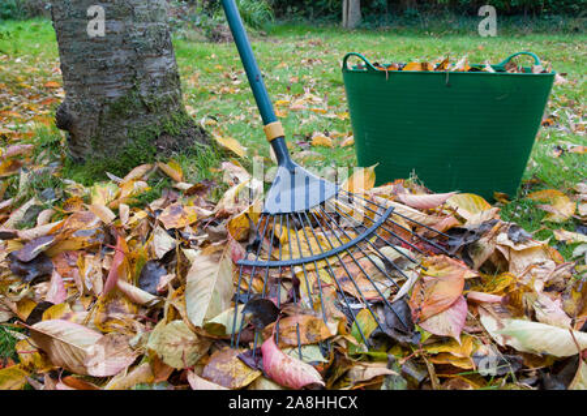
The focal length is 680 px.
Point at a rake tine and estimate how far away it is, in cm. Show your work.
Location: (294, 290)
Edge pixels: (287, 214), (300, 359)
Apparent size = √((300 − 287)² + (359 − 214)²) = 146 px
Real size ≈ 20.4 cm
Distance from the camera = focal length × real size ÷ apparent size = 680 × 20.4 ÷ 146 = 95.0 cm
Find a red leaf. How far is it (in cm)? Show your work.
Location: (287, 368)
Edge pixels: (261, 350), (322, 385)
Apparent size = √((322 − 261)² + (385 − 350)²) = 70 px
Real size ≈ 9.2 cm
Distance from the camera = focal length × real size ÷ apparent size = 680 × 9.2 ÷ 70 = 89.4 cm
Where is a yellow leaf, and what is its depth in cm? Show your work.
Location: (555, 205)
Edge pixels: (532, 192), (571, 215)
Apparent size = √((571 − 532)² + (215 − 192)²) = 45 px
Real size ≈ 9.0 cm
Distance from the camera = focal length × real size ÷ apparent size = 680 × 9.0 ÷ 45 = 136.0 cm
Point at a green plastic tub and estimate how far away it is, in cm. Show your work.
Location: (448, 125)
Edge pixels: (351, 118), (536, 131)
Apparent size = √((536 − 351)² + (131 − 118)²) = 185 px
Real size ≈ 36.8 cm
Distance from the camera = focal length × real size ÷ apparent size = 680 × 36.8 ÷ 185 = 135.3 cm
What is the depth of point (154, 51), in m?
1.399
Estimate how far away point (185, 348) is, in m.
0.918
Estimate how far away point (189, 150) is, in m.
1.481
